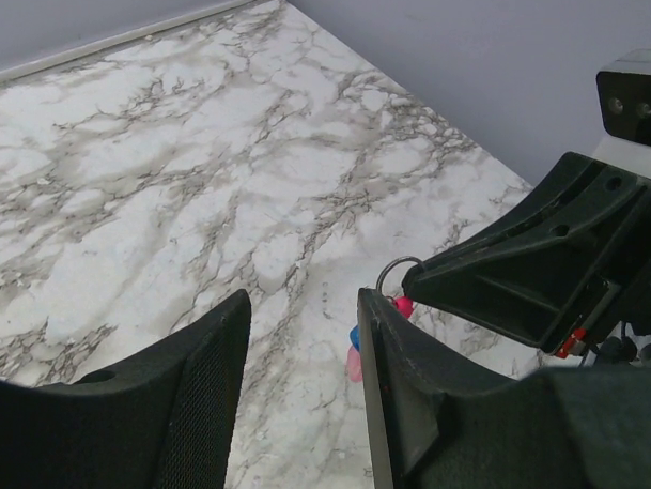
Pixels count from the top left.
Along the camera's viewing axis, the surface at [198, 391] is 8 cm out.
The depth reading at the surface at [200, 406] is 8 cm.
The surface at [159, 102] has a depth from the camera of 54 cm.
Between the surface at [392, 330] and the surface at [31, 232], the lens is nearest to the surface at [392, 330].
